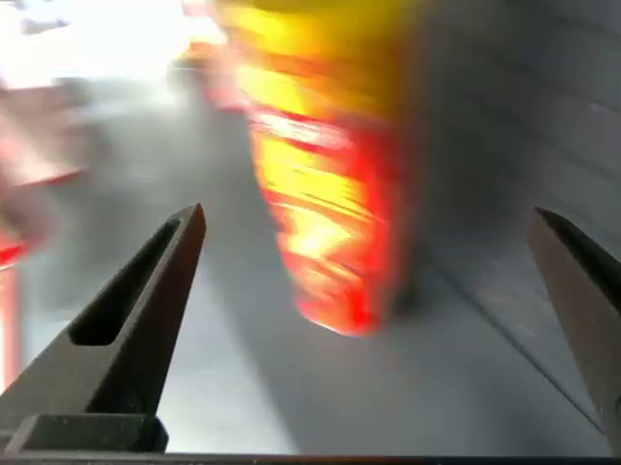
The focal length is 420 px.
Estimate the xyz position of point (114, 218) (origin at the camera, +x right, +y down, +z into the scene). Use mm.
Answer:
(-181, -12, 406)

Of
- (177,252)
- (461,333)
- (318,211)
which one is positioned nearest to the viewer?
(177,252)

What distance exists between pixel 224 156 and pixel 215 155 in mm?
11

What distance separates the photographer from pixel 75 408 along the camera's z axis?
0.067m

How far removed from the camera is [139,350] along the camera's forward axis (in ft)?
0.274

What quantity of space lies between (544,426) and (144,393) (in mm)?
254

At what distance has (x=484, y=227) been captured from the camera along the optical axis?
0.298 meters

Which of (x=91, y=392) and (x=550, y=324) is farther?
(x=550, y=324)

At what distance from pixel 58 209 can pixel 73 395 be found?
0.411m

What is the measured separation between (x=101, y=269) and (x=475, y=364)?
0.303 metres

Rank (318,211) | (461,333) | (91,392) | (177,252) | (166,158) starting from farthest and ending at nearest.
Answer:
1. (166,158)
2. (461,333)
3. (318,211)
4. (177,252)
5. (91,392)

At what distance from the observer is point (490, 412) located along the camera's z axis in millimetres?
257

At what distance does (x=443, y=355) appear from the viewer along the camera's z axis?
0.935 feet

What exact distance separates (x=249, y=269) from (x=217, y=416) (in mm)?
118

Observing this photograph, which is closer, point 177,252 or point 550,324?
point 177,252

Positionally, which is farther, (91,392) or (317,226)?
(317,226)

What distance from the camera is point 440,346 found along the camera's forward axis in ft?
0.950

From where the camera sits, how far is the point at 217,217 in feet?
1.298

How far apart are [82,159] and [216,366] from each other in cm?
29.7

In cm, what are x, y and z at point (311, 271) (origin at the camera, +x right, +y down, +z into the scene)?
(0.1, 2.4, 25.7)

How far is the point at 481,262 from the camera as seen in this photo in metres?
0.303

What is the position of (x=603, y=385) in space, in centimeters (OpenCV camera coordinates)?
(6.1, 3.2, 8.5)

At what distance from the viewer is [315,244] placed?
0.780 feet
